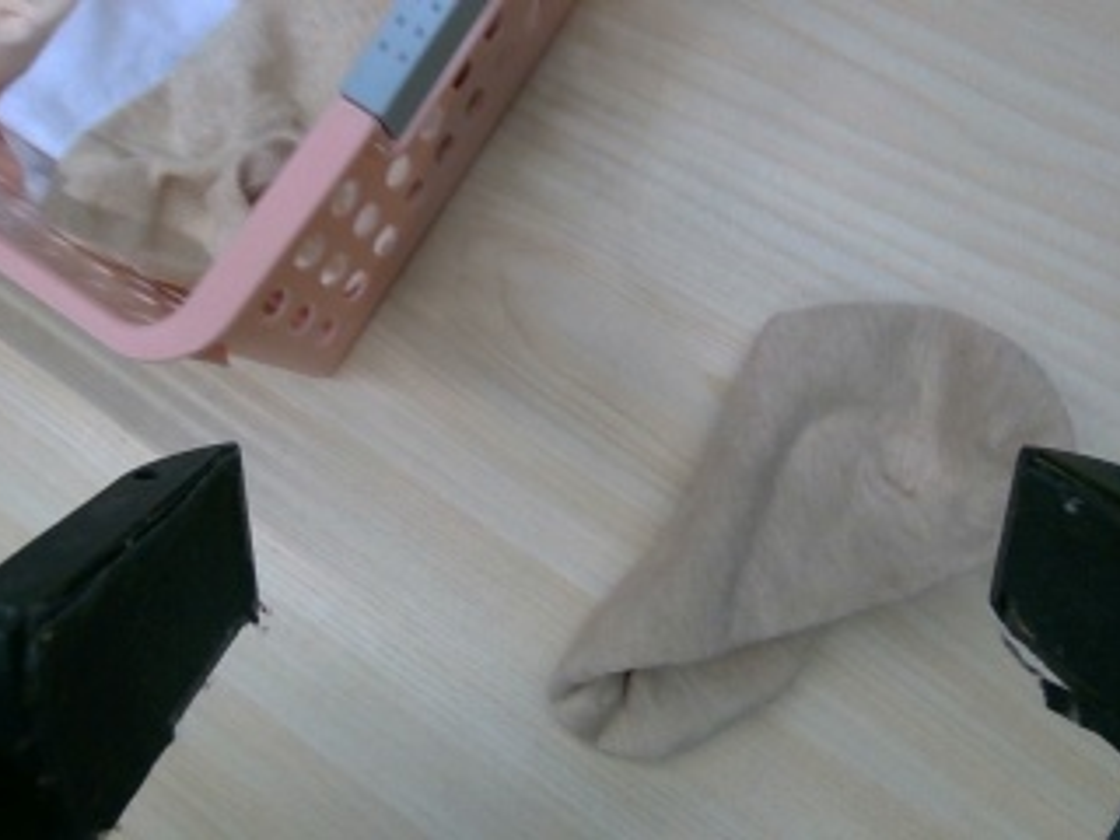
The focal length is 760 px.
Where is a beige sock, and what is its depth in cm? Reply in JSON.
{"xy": [883, 407], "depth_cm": 20.7}
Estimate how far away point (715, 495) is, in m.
0.21
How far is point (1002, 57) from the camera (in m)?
0.21
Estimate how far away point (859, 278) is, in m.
0.21
